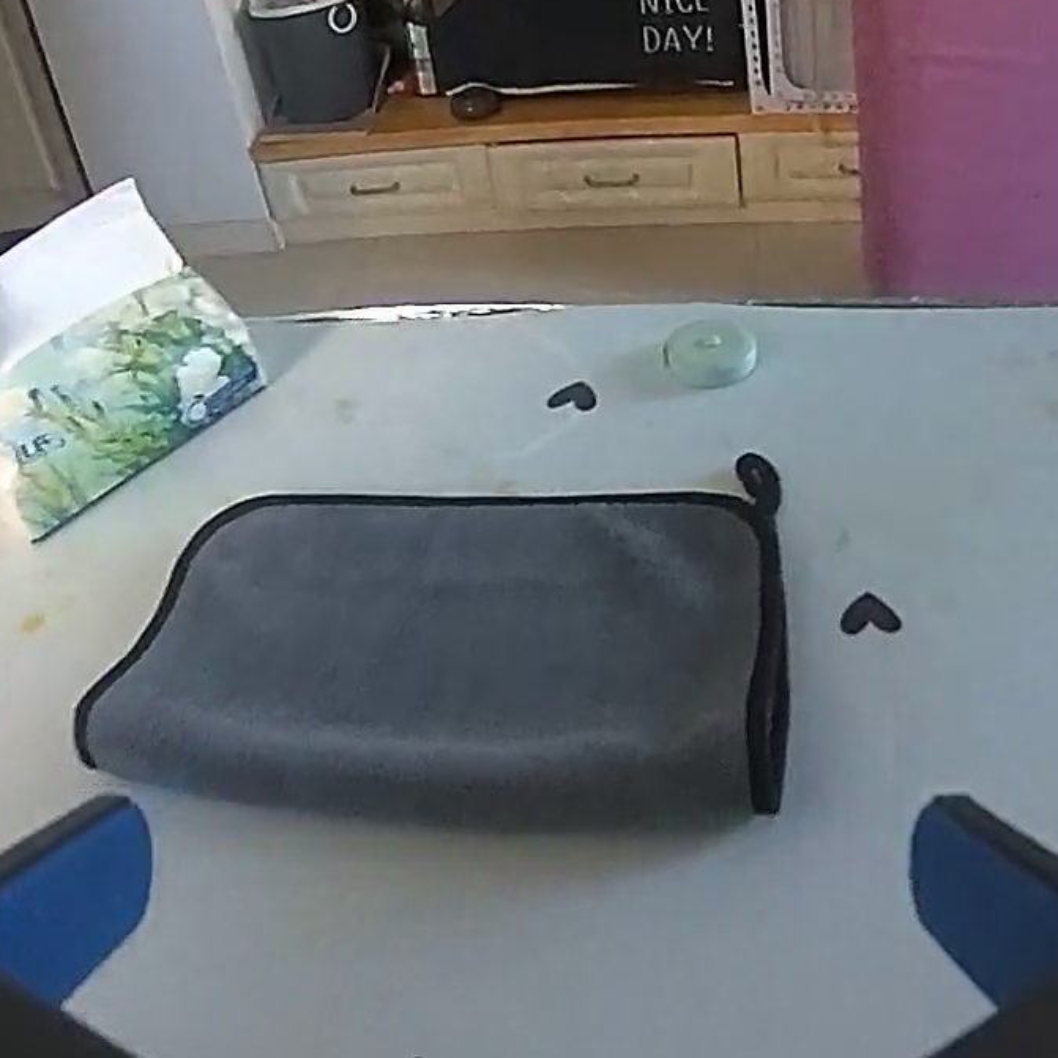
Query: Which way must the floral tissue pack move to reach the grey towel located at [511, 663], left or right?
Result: right
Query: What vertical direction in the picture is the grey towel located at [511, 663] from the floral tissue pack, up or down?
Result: down
